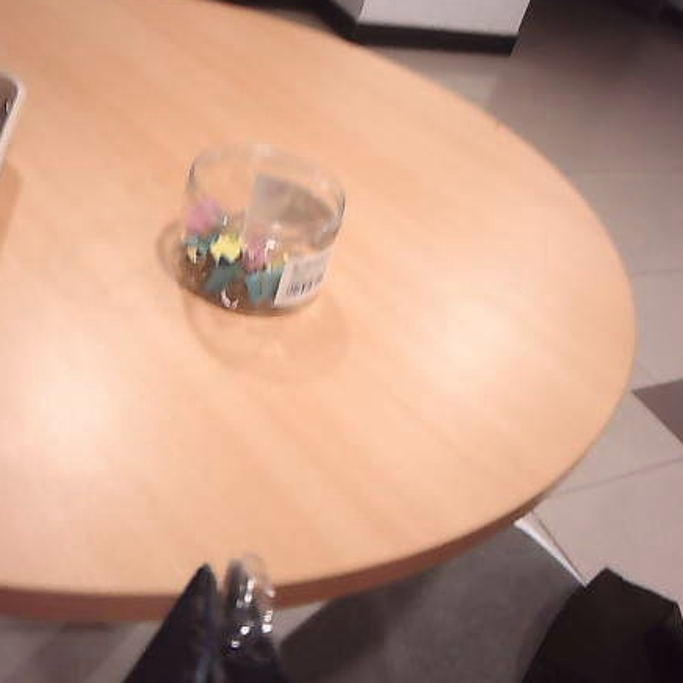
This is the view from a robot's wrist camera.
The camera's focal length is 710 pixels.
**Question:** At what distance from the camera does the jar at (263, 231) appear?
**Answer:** The jar at (263, 231) sits about 41.8 centimeters away.

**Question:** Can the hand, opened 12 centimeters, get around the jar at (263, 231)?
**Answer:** Yes

